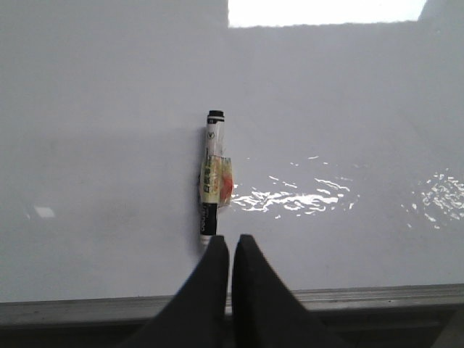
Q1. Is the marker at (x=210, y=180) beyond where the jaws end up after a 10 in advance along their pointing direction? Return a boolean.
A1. false

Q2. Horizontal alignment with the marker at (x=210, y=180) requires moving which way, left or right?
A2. Left for the marker at (x=210, y=180).

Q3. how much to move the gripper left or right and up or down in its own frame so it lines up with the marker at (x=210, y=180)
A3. It's 0.6 in left and 2.0 in down.

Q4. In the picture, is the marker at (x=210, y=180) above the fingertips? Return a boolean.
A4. True.

